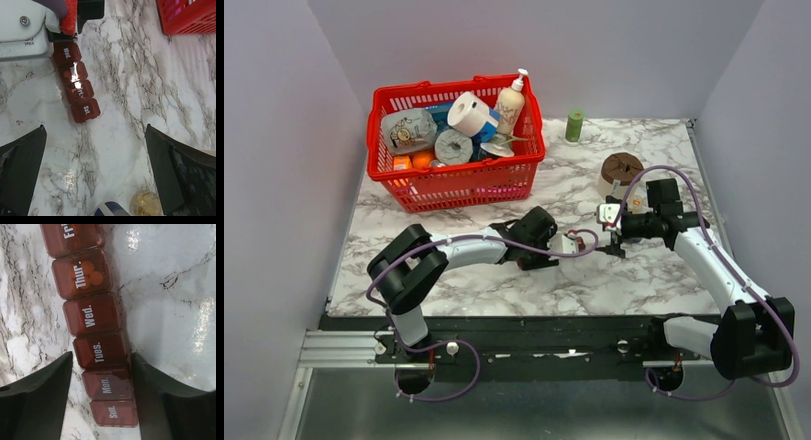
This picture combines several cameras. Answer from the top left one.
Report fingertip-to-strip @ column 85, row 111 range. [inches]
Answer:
4.2 inches
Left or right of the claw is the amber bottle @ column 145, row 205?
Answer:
right
